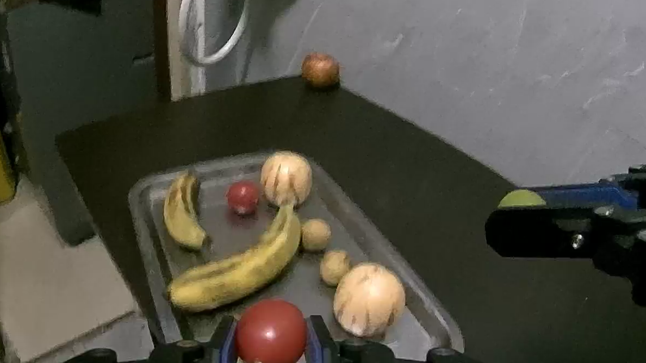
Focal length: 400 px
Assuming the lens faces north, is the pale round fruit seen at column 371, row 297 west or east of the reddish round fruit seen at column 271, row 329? East
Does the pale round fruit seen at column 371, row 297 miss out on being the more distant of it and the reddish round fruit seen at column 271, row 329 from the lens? No
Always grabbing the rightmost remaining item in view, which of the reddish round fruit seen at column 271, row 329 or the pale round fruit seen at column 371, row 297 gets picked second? The reddish round fruit
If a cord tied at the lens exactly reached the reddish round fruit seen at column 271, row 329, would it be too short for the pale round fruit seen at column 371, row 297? Yes
